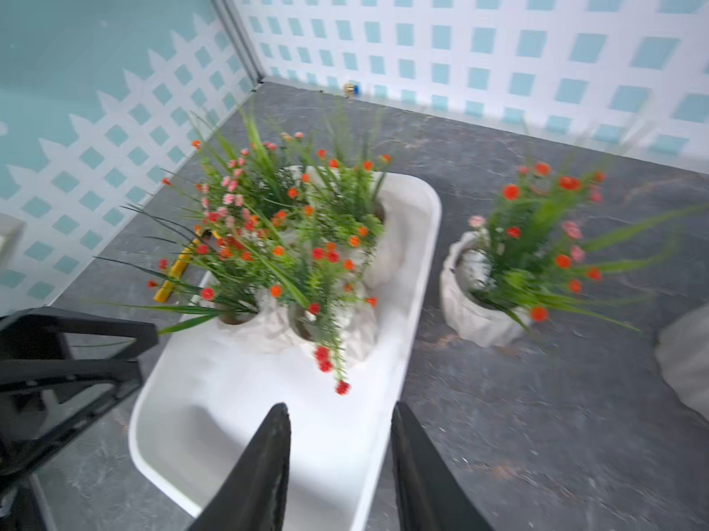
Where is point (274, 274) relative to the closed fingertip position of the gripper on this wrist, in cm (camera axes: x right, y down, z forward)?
(-6.1, -4.2, 14.0)

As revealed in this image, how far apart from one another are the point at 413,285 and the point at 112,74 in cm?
62.8

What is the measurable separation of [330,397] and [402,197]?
230mm

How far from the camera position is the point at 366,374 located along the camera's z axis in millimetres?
328

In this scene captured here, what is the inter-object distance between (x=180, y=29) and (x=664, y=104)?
0.788 m

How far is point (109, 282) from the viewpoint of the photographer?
49.2 cm

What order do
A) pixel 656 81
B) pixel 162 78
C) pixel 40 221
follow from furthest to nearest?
1. pixel 162 78
2. pixel 40 221
3. pixel 656 81

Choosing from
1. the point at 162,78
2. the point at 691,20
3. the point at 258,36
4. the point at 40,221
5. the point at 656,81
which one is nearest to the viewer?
the point at 691,20

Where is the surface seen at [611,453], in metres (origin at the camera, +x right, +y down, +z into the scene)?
(0.213, 0.145, 0.259)

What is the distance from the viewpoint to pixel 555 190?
202 millimetres

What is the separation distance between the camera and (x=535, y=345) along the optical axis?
0.307 meters

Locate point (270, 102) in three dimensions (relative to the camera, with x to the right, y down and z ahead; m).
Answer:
(-0.181, -0.327, 0.626)

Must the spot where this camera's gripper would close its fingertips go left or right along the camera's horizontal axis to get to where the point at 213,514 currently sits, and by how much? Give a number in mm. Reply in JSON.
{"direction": "left", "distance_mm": 24}

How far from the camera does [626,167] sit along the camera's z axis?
0.371m

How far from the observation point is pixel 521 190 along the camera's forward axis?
8.23 inches

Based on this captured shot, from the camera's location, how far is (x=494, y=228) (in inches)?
9.27

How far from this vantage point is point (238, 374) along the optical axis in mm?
361

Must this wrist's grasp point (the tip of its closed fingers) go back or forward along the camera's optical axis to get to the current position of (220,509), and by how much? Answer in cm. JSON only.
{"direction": "back", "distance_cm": 3.8}

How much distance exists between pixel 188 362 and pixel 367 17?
0.537 meters

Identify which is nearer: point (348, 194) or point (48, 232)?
point (348, 194)

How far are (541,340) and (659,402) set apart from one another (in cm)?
9.2

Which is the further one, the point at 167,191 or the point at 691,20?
the point at 167,191

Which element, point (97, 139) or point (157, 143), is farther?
point (157, 143)

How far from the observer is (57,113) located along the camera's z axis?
1.545ft

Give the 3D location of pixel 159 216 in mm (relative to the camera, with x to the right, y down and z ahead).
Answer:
(-365, -86, 539)

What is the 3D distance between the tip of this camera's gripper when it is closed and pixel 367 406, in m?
0.234

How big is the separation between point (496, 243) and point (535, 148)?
0.256m
